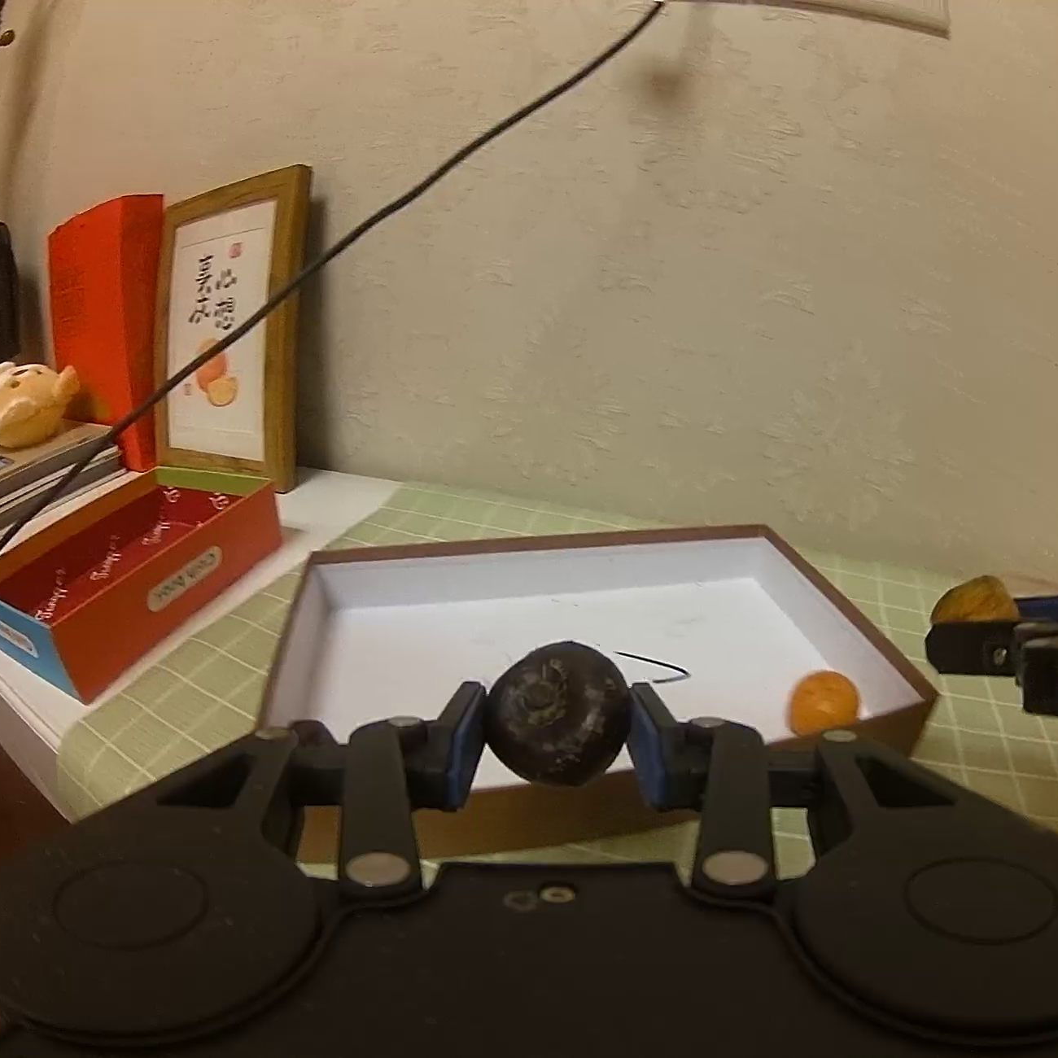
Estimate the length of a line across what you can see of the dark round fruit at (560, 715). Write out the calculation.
Actual span ≈ 3.1 cm
Opposite edges: (511, 666), (609, 764)
Apparent span = √((609 - 511)² + (764 - 666)²) = 139 px
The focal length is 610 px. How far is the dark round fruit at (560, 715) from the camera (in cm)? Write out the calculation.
Distance = focal length × actual span / apparent span = 610 × 3.1 / 139 = 13.6 cm
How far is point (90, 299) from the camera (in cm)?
56.8
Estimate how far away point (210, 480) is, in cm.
48.6
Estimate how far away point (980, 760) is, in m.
0.277
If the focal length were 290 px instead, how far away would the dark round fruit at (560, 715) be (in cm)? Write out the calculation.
Distance = focal length × actual span / apparent span = 290 × 3.1 / 139 = 6.5 cm
